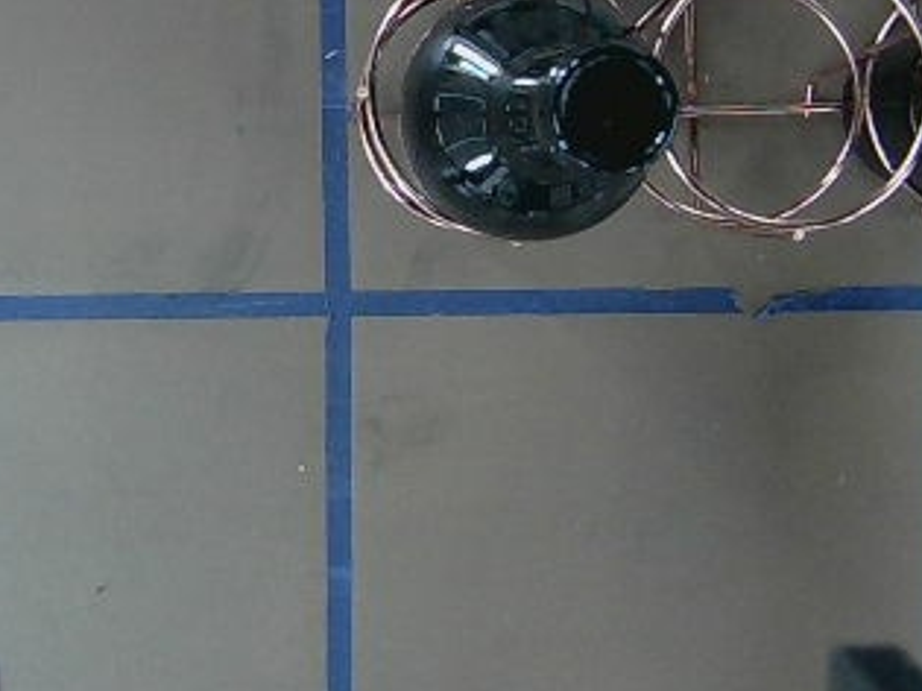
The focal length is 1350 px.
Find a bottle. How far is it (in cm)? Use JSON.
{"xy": [537, 109], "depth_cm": 29.0}
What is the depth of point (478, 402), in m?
0.524
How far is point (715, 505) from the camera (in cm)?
52.2
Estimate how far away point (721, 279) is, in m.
0.523
